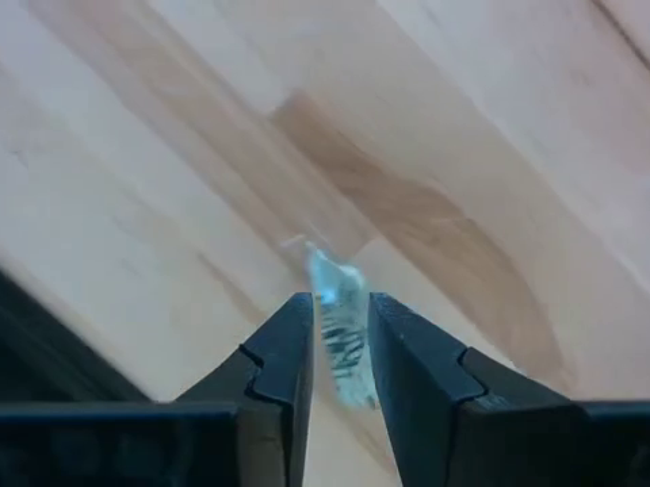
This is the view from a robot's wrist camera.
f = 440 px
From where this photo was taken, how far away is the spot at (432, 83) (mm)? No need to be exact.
About 123 mm.

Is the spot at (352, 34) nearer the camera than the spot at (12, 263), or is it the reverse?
The spot at (352, 34).

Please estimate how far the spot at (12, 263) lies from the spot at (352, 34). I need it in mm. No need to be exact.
About 131 mm.

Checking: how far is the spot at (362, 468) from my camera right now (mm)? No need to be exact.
About 154 mm.

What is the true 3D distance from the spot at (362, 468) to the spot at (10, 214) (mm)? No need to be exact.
About 146 mm.

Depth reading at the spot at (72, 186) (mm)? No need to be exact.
About 136 mm.

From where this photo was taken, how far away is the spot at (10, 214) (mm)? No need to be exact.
About 139 mm.

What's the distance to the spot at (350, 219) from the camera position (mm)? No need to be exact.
About 134 mm.

